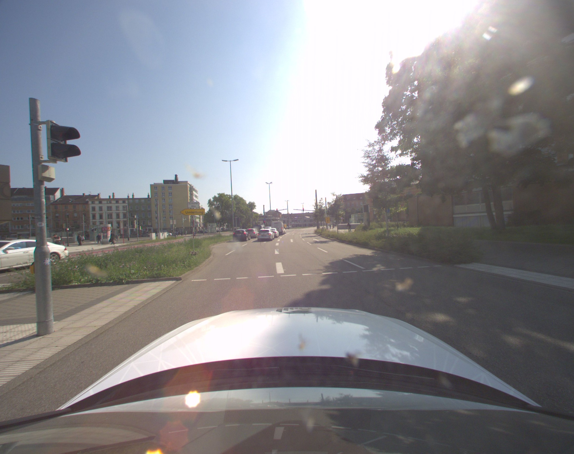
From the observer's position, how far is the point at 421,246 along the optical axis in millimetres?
9273

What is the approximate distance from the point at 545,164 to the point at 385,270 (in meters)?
38.6

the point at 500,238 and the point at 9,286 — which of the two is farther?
the point at 500,238

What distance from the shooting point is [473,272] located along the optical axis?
6688mm

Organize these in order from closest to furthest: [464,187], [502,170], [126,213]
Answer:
[502,170], [464,187], [126,213]

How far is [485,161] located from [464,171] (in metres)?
4.10

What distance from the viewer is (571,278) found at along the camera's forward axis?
5.30 metres

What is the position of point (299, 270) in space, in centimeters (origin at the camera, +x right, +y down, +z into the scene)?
(32, 154, 755)

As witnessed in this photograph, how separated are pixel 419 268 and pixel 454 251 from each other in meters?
1.81

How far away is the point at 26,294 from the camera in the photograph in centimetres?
552

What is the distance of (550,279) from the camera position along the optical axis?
17.5 feet

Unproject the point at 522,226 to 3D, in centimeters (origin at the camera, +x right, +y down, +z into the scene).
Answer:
(1868, 10, 1731)

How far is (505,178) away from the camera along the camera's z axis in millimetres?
10805

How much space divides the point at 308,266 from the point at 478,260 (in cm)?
631

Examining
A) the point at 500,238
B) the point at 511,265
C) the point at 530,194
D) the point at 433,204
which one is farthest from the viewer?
the point at 433,204

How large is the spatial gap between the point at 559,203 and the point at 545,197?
99 cm

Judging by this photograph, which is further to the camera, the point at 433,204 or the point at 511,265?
the point at 433,204

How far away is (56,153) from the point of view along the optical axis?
3270 millimetres

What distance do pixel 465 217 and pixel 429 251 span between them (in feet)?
77.2

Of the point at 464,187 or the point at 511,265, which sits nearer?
the point at 511,265

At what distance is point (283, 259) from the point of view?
1043 cm

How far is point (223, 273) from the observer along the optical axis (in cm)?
739

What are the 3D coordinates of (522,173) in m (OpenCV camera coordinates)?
(11.14, -2.46, 10.33)
